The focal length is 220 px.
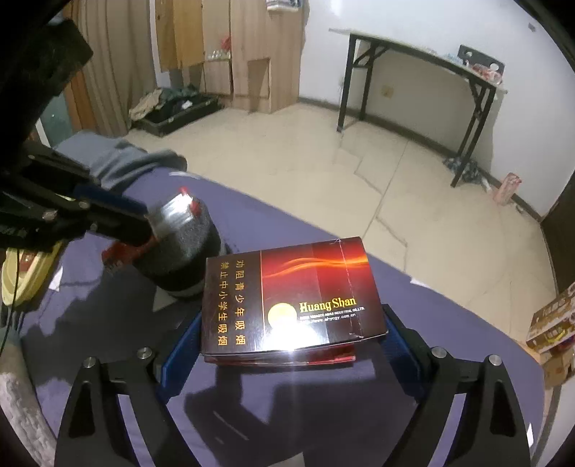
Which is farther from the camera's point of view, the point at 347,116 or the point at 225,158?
the point at 347,116

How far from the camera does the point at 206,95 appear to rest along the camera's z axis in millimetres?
1598

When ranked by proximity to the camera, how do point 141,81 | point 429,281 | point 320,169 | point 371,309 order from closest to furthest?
point 371,309 < point 429,281 < point 320,169 < point 141,81

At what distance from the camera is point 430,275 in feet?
2.420

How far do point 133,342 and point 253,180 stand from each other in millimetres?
968

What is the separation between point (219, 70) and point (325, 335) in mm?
2052

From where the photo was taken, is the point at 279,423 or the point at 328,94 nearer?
the point at 279,423

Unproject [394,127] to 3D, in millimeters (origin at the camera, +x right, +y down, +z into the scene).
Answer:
(834, -843, 1492)

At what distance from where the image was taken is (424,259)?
0.784 m

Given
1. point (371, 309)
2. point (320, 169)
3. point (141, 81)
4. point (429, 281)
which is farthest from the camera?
point (141, 81)

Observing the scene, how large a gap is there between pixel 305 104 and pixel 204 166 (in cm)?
117.4

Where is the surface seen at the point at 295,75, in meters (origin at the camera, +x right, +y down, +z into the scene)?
(0.068, -1.353, 1.578)

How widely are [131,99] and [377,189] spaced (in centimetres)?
230.8

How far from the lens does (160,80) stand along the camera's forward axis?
1.728m

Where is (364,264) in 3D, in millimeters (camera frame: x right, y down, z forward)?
(37, 15, 104)

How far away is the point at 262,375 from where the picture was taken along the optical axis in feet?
0.409

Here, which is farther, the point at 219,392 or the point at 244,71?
the point at 244,71

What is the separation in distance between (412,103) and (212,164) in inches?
58.00

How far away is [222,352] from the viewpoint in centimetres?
8.5

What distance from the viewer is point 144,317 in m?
0.153

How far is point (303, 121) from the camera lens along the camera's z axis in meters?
1.512

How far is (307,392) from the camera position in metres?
0.117

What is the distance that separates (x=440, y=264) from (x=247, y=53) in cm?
156.8
